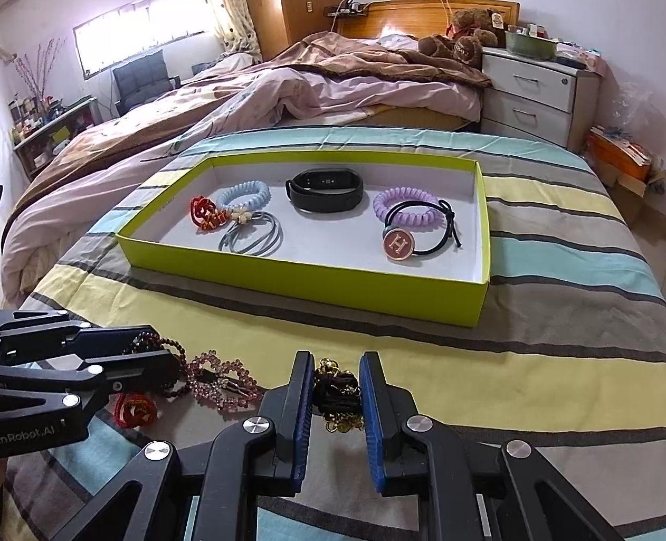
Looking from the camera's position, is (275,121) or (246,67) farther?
(246,67)

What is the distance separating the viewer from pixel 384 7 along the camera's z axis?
1.602 m

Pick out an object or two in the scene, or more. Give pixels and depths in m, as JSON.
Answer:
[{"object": "pink beaded hair clip", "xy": [223, 383], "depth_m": 0.152}, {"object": "bed", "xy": [284, 84], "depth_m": 0.754}, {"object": "lime-green tray", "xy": [315, 290], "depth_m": 0.185}, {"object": "white nightstand", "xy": [537, 89], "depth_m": 0.860}]

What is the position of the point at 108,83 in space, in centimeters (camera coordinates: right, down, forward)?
(-188.5, -159.8, 191.3)

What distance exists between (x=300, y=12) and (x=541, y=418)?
8.685 ft

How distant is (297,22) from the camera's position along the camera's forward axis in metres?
1.883

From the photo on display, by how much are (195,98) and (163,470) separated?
153.5 centimetres

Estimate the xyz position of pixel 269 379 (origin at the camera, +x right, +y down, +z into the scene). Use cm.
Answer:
(-3.3, 5.7, 16.2)

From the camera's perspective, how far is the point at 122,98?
6.363 feet

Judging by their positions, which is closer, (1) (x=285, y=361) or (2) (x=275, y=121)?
(1) (x=285, y=361)

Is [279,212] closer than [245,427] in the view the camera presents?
No

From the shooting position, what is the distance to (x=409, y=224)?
234 millimetres

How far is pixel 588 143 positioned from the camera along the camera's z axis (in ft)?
3.046

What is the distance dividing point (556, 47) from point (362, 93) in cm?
76.5

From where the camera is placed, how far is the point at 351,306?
7.31 inches

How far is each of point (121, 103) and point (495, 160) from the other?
2.689 m

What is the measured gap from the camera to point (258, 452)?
0.070 meters

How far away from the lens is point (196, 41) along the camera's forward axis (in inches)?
85.55
